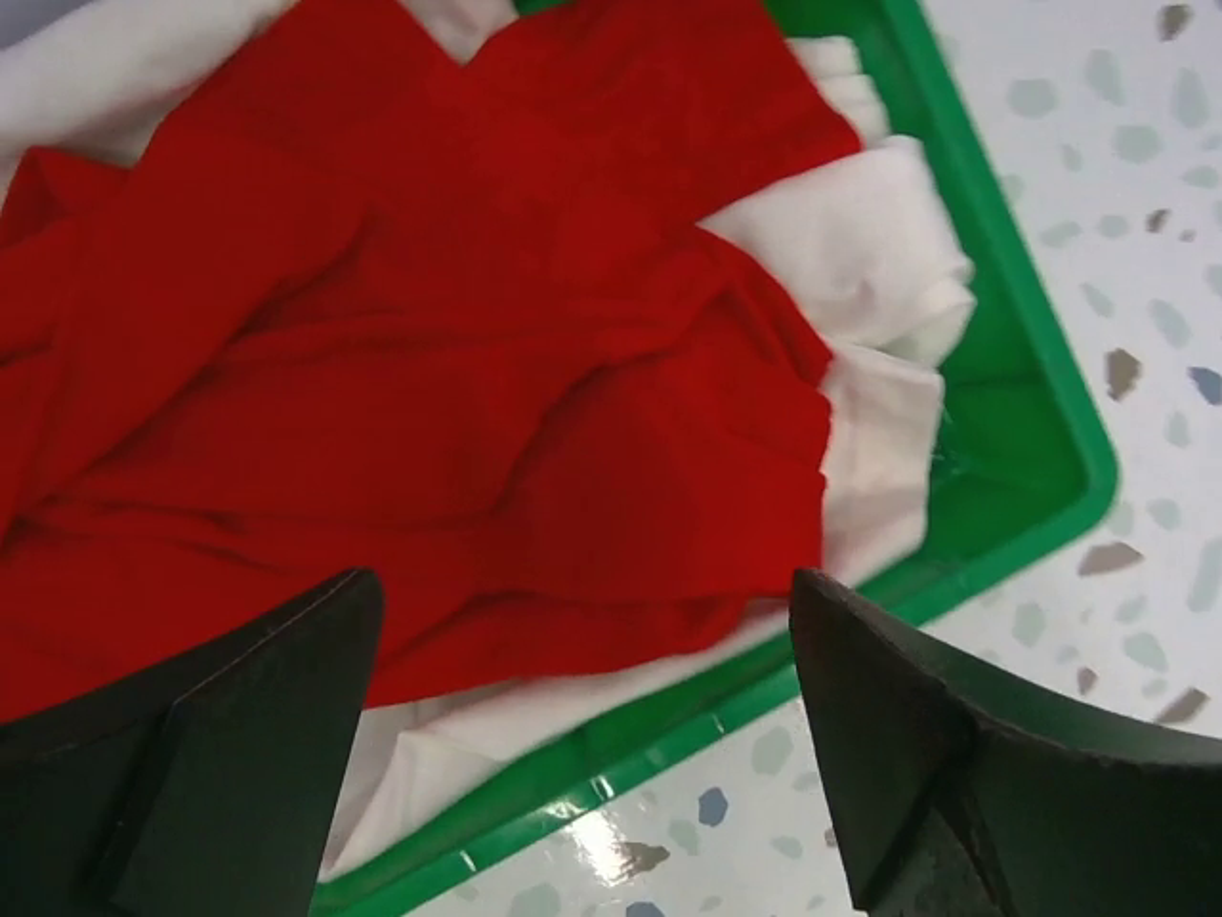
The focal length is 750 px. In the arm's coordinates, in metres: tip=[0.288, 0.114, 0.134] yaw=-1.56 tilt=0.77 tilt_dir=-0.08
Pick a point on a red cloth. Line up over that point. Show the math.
Red cloth: pixel (401, 316)
Where the gripper would land: (572, 538)
Gap right in the image ≈ -0.047 m
Gap up in the image ≈ 0.061 m
Image right, in the arm's axes = (cos(yaw), sin(yaw)) = (cos(-1.56), sin(-1.56)) = (0.011, -1.000)
Image up, in the arm's axes = (-sin(yaw), cos(yaw)) = (1.000, 0.011)
Move = gap right * image right + gap up * image up = -0.047 * (0.011, -1.000) + 0.061 * (1.000, 0.011) = (0.060, 0.048) m
New position = tip + move = (0.288, 0.114) + (0.060, 0.048) = (0.348, 0.162) m
Length of the move = sqrt(0.060^2 + 0.048^2) = 0.077 m
Already lined up (within 0.02 m)? 0.077 >= 0.02, so no
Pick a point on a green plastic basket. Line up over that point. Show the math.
Green plastic basket: pixel (1024, 463)
Where the gripper would land: (572, 538)
Gap right in the image ≈ 0.148 m
Gap up in the image ≈ 0.018 m
Image right, in the arm's axes = (cos(yaw), sin(yaw)) = (cos(-1.56), sin(-1.56)) = (0.011, -1.000)
Image up, in the arm's axes = (-sin(yaw), cos(yaw)) = (1.000, 0.011)
Move = gap right * image right + gap up * image up = 0.148 * (0.011, -1.000) + 0.018 * (1.000, 0.011) = (0.020, -0.148) m
New position = tip + move = (0.288, 0.114) + (0.020, -0.148) = (0.308, -0.034) m
Length of the move = sqrt(0.020^2 + (-0.148)^2) = 0.149 m
Already lined up (within 0.02 m)? 0.149 >= 0.02, so no
